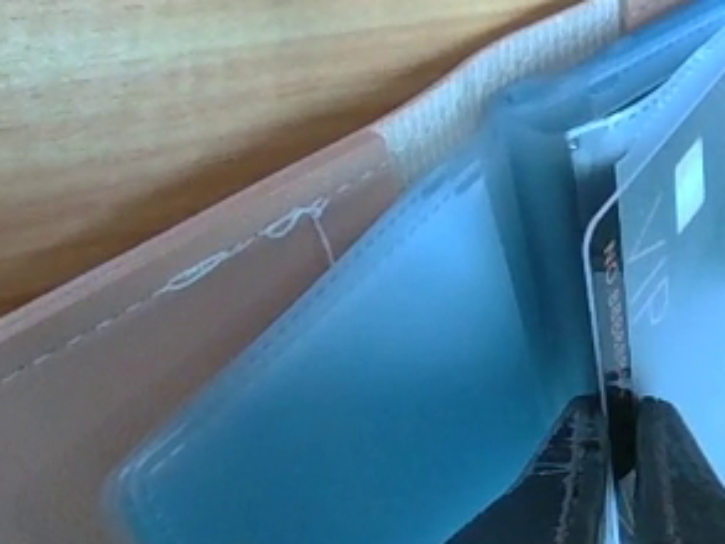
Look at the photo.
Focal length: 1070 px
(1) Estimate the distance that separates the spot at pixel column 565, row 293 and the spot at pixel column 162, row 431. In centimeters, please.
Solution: 5.5
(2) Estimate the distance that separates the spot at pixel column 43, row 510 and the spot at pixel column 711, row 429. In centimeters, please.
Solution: 10.5
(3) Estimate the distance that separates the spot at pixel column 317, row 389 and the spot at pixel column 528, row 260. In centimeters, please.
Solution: 3.5
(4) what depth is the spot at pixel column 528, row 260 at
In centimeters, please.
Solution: 14.5
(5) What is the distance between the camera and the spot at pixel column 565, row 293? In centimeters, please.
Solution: 14.4
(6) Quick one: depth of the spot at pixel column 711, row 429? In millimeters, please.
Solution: 171
